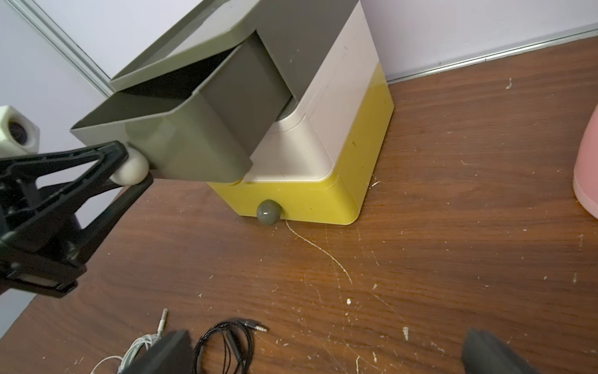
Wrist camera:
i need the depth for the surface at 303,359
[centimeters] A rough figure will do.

27

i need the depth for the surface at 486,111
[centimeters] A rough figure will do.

33

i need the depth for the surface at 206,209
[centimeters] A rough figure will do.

52

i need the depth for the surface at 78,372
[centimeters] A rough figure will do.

42

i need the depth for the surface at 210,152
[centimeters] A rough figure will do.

20

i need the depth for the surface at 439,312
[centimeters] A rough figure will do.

23

